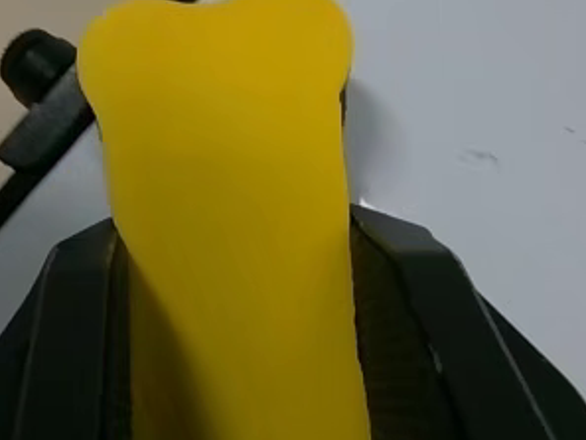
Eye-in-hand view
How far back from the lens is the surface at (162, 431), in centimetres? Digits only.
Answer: 9.3
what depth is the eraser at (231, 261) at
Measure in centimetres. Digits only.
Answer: 9.2
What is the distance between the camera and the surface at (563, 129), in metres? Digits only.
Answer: 0.117
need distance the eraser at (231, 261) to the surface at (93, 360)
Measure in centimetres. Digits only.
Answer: 2.6
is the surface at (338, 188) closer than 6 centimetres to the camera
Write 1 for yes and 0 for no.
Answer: 0
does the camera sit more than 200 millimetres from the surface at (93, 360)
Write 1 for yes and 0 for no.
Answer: 0
